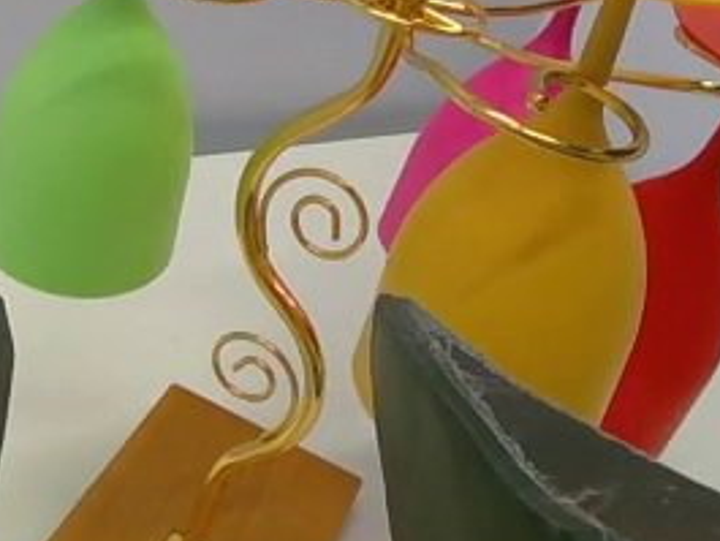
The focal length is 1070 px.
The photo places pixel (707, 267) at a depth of thirty-eight centimetres.
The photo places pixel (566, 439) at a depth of ten centimetres.
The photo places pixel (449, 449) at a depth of ten centimetres.
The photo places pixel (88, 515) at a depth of fifty-two centimetres.
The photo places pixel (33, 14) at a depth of seventy-two centimetres.
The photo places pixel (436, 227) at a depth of thirty-two centimetres.
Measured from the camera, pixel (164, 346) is sixty-six centimetres away.
